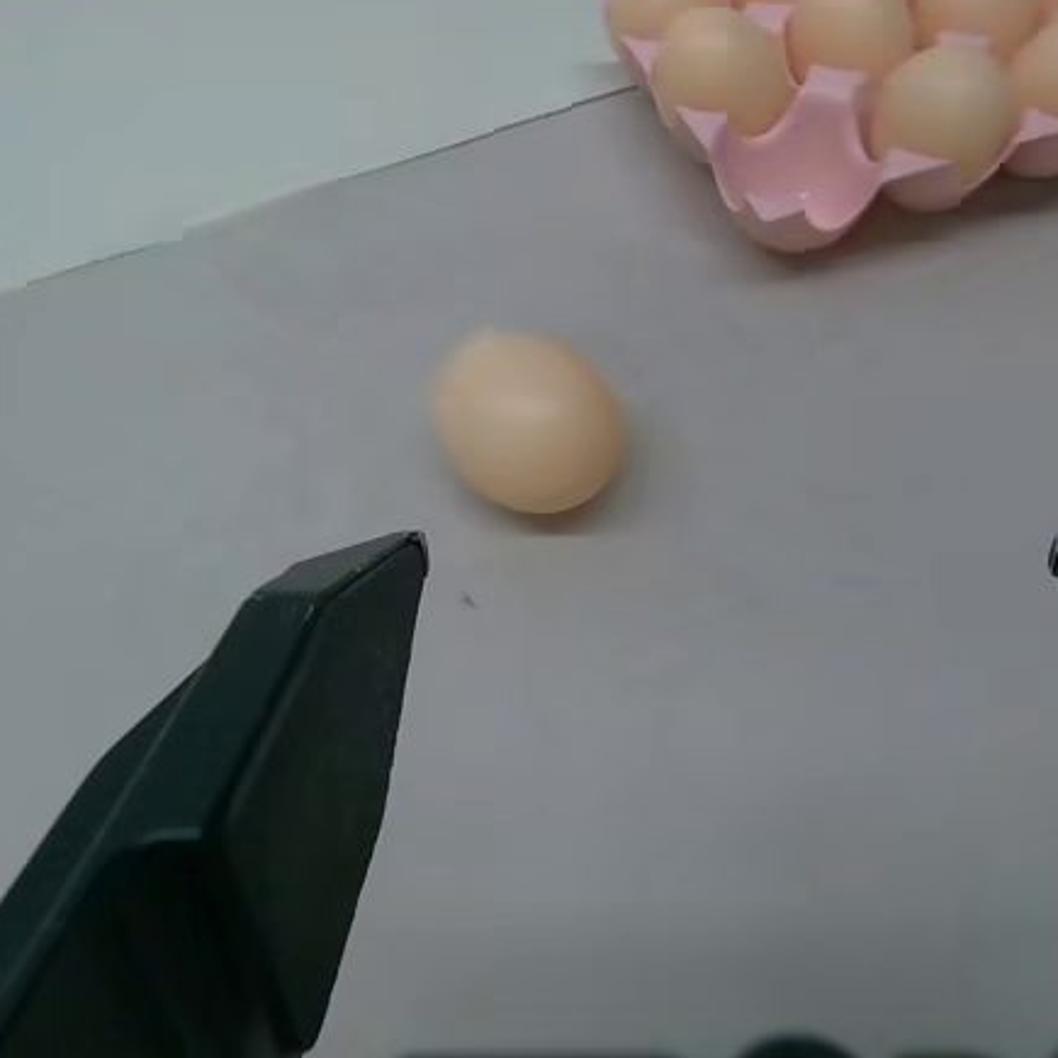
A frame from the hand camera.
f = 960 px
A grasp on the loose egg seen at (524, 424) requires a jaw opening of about 4.8cm.
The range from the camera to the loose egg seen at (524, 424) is 21.0cm.
